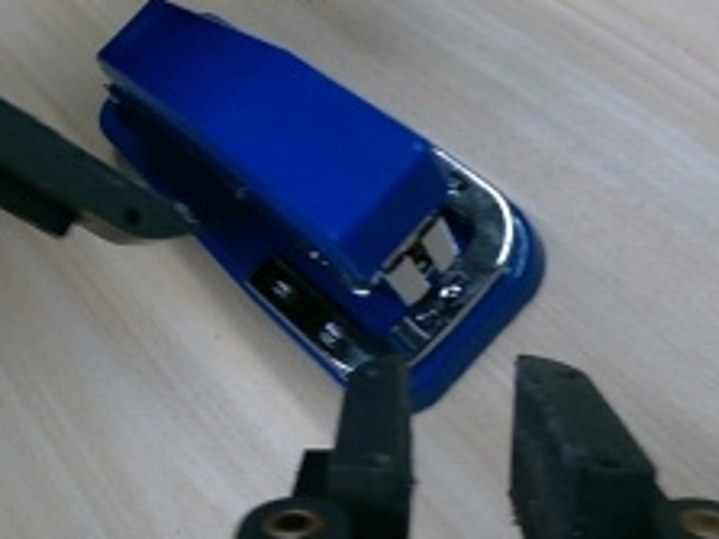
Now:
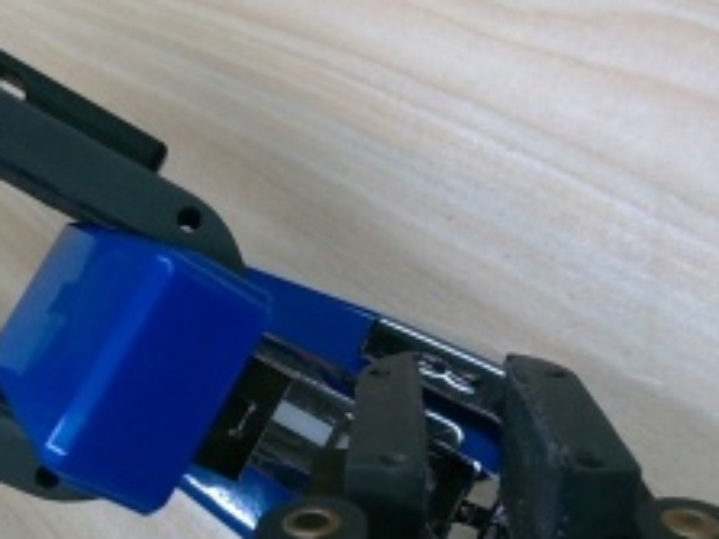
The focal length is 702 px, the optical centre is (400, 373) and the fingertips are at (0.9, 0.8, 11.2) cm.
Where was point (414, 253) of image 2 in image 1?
[445, 74]
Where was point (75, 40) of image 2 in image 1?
out of view
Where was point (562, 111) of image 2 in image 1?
out of view
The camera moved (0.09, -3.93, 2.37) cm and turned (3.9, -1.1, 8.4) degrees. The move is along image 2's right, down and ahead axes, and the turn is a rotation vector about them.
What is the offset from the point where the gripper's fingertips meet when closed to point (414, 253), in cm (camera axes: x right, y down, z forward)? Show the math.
Same point in image 1: (445, 74)
Lens distortion: small
Without the rotation = (445, 74) rotated by (-3.9, 1.1, -8.4) degrees = (418, 124)
Parallax in y = 124 - 253 = -129 px
Pixels from centre = 124 - 373 = -249 px
Depth = (focal length × move down - pixels from centre × move ahead) / parallax = (702 × (-3.93) - (-249) × 2.37) / (-129) = (-2758.86 - (-590.13)) / (-129) = -2168.73 / (-129) = 16.8 cm
Right of the camera = (x - centre x) × depth / focal length = (414 - 400) × 16.8 / 702 = 0.3 cm
Down from the camera = (y - centre y) × depth / focal length = (253 - 373) × 16.8 / 702 = -2.9 cm
Offset = (right, down, depth) - fingertips = (0.3, -2.9, 16.8) - (0.9, 0.8, 11.2) = (-0.6, -3.7, 5.6) cm
Would closing now pinch that exact spot? no
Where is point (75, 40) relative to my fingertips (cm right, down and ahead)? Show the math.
Same point in image 1: out of view, so can't triangulate
Depth ≈ 23.6 cm
Right of the camera = (x - centre x) × depth / focal length = (75 - 400) × 23.6 / 702 = -10.9 cm
Down from the camera = (y - centre y) × depth / focal length = (40 - 373) × 23.6 / 702 = -11.2 cm
Offset = (right, down, depth) - fingertips = (-10.9, -11.2, 23.6) - (0.9, 0.8, 11.2) = (-11.8, -12.0, 12.4) cm
Would closing now pinch that exact spot? no
